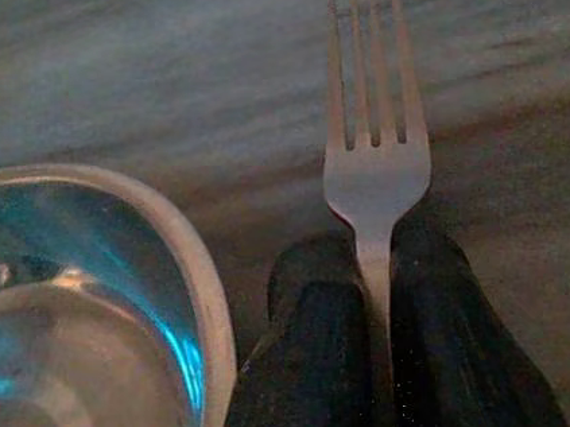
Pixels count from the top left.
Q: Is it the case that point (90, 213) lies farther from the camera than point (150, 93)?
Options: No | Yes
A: No
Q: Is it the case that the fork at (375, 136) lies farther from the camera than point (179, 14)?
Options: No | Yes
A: No
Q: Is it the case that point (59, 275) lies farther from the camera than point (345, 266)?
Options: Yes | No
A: Yes
